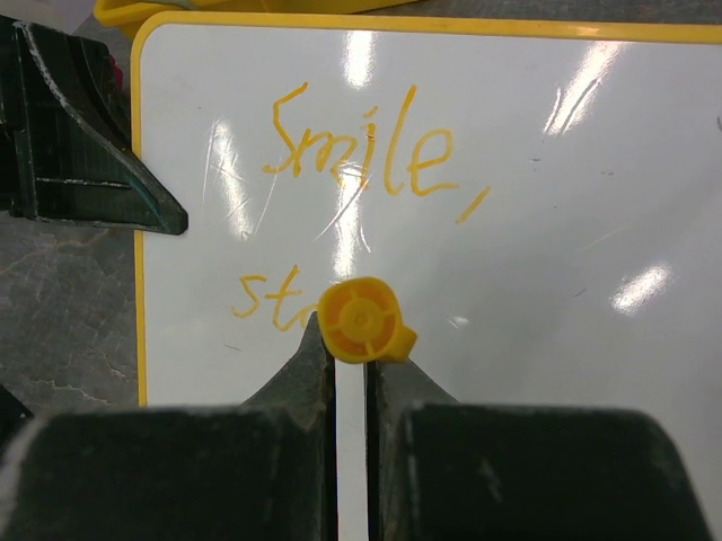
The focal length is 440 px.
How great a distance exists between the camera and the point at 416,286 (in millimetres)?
204

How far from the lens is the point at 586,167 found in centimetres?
16.9

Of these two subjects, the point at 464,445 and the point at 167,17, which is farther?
the point at 167,17

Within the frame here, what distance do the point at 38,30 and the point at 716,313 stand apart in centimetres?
33.1

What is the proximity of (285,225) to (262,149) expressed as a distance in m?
0.039

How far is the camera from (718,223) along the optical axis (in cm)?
15.8

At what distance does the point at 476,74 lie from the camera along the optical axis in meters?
0.177

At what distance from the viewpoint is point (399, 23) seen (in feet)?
0.598

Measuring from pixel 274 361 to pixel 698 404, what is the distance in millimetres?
194

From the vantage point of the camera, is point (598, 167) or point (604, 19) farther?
point (604, 19)

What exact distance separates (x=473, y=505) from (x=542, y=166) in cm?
16.7

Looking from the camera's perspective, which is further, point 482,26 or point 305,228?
point 305,228

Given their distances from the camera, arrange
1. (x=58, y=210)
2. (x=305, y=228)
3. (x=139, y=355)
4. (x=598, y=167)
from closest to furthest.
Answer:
1. (x=598, y=167)
2. (x=305, y=228)
3. (x=58, y=210)
4. (x=139, y=355)

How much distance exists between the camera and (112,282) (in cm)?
39.6

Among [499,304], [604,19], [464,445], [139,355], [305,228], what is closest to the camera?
[464,445]

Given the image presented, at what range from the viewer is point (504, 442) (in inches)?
1.39

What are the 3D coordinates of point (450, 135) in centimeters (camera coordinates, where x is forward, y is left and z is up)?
(18.5, -3.9, 5.7)

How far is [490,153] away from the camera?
0.181 metres

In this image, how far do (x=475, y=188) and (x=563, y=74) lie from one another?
5.3 centimetres

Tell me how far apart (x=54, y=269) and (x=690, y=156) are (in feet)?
1.595

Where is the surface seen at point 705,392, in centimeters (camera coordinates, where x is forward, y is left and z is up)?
(17.1, -13.6, -4.8)

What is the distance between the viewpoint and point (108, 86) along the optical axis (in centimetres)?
25.5

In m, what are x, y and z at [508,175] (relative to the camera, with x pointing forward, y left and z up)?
(0.180, -0.061, 0.039)
